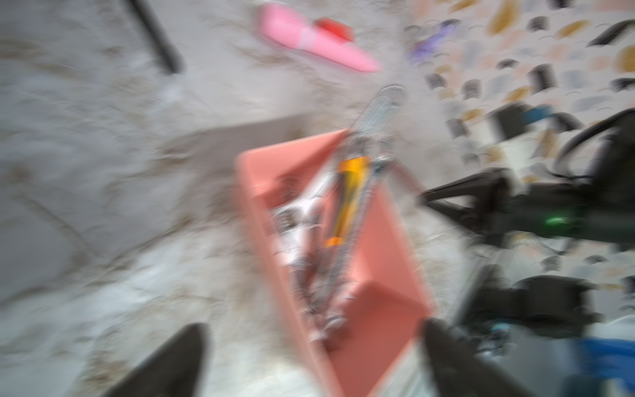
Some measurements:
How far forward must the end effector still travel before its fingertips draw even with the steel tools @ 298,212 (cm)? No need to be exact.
16

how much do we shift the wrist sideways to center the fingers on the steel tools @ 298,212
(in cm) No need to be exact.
left 2

